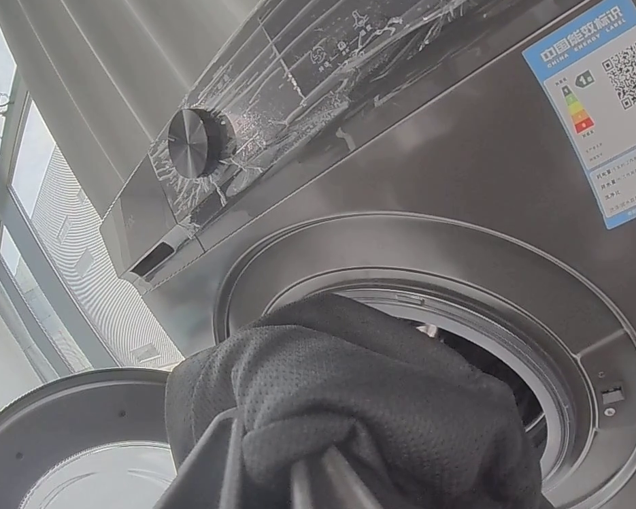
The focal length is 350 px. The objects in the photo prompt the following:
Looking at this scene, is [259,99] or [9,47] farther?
[9,47]

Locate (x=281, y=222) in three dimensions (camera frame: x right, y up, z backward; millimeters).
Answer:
(-29, 25, -280)

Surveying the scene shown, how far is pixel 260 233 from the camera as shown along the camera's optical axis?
29.6 cm

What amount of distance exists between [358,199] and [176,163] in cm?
15.9

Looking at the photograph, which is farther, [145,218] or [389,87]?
[145,218]

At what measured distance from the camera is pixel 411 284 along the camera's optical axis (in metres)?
0.264

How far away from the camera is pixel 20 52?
0.861 meters

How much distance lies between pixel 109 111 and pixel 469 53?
100.6 centimetres

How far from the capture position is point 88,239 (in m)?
1.818

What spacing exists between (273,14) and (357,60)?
7.3 cm

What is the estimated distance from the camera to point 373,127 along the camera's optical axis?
0.208 meters

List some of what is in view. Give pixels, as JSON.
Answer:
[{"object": "bunched fabric", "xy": [375, 399]}]

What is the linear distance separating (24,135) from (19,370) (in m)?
2.381

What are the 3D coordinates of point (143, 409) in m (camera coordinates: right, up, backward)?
(-0.194, -0.183, -0.358)

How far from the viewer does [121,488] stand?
31.7cm

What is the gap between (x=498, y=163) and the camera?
0.188 meters

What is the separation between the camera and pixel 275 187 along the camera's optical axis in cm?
26.2

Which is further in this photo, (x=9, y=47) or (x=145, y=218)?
(x=9, y=47)
